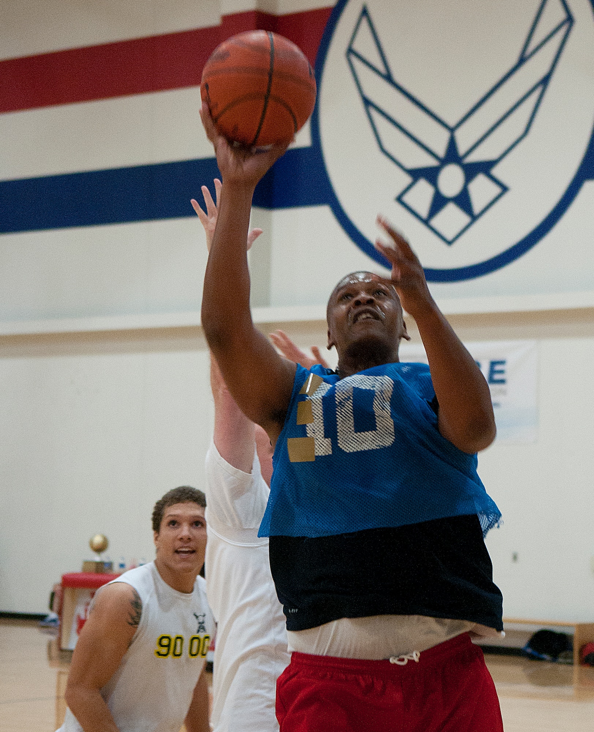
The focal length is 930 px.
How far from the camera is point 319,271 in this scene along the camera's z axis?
11109 mm

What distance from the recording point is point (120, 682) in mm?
3709

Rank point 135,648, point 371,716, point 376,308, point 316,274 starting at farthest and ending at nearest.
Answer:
point 316,274
point 135,648
point 376,308
point 371,716

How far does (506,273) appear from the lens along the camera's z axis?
10.1 meters

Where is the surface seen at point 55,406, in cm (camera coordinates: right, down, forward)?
(-322, 54, 1240)

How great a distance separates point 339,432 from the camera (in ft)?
6.73

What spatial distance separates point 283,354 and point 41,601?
953 centimetres

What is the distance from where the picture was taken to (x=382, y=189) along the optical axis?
423 inches

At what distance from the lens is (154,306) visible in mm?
11898

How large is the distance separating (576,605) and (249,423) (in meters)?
7.49

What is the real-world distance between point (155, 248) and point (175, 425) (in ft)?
7.48

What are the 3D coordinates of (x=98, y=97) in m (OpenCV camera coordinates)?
(-2.66, -3.60, 12.47)

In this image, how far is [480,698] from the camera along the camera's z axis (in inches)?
78.7

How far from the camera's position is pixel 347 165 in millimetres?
10945

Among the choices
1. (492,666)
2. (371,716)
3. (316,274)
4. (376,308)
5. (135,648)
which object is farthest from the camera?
(316,274)

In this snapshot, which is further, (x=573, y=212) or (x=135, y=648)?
(x=573, y=212)

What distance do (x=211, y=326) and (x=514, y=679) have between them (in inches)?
274

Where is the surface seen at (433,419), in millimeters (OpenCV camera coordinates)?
(299, 117, 2041)

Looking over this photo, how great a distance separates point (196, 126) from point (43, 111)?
249cm

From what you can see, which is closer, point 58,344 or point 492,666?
point 492,666

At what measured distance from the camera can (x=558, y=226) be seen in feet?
32.4

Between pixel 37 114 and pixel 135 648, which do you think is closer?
pixel 135 648

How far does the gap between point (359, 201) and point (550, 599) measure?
487 cm
